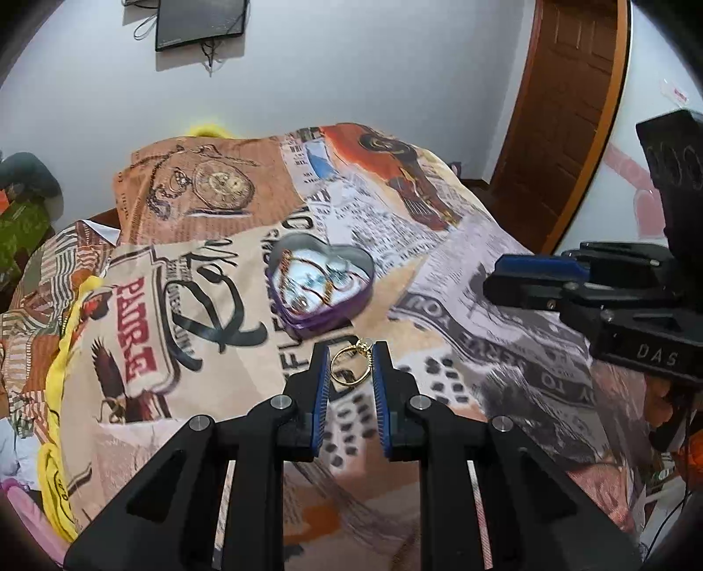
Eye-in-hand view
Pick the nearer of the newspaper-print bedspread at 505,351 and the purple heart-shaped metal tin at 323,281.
Of the newspaper-print bedspread at 505,351 and the purple heart-shaped metal tin at 323,281, the camera is closer to the newspaper-print bedspread.

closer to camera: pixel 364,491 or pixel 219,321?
Checking pixel 364,491 against pixel 219,321, the one with less depth is pixel 364,491.

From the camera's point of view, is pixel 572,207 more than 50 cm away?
yes

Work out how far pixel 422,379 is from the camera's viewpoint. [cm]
Pixel 422,379 lies at roughly 17.3 cm from the camera.

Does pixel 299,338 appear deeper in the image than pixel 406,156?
no

